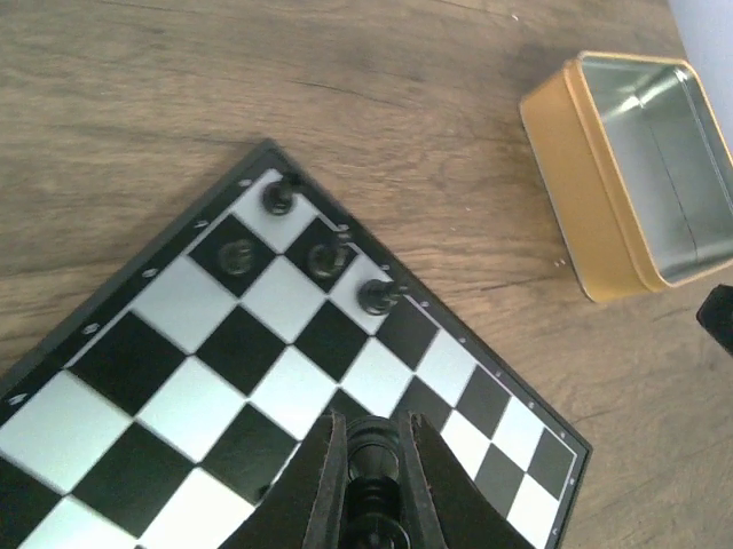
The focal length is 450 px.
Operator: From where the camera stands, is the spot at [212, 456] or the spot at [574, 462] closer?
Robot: the spot at [212, 456]
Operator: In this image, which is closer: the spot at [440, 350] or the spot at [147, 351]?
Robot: the spot at [147, 351]
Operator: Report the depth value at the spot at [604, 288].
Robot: 33.6 cm
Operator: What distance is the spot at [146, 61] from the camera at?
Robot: 23.1 cm
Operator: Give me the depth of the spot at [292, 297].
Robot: 22.1 cm
